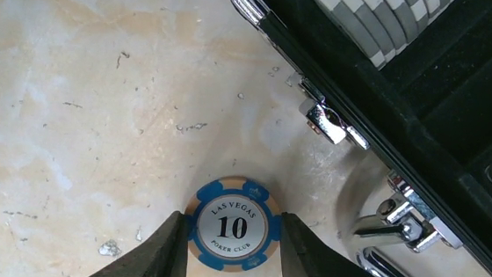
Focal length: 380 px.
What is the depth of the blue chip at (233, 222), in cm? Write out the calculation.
Actual span ≈ 4.0 cm
Opposite edges: (228, 177), (239, 271)
Span in pixels = √((239 - 228)² + (271 - 177)²) = 95 px
Distance from the camera = focal length · actual span / span in pixels = 380 · 4.0 / 95 = 16.0 cm
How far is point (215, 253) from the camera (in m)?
0.15
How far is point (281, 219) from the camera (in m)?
0.14
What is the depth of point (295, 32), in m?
0.10
